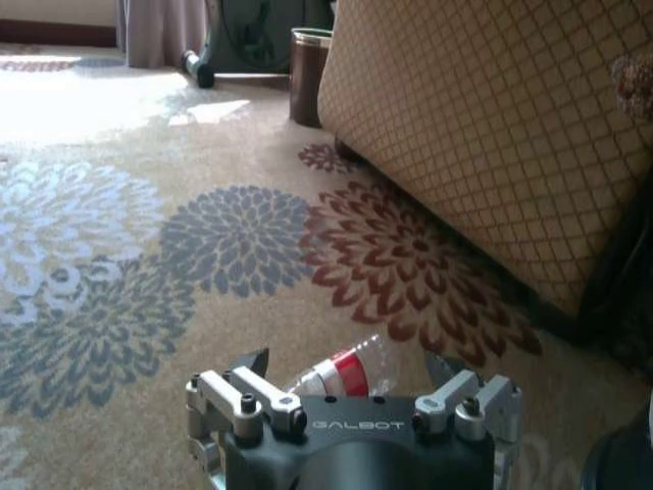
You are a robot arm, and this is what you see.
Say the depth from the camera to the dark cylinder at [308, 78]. 124.3 cm
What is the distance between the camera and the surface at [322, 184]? 94.6 cm
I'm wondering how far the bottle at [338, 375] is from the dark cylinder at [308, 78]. 102.8 cm
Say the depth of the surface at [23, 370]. 44.1 cm
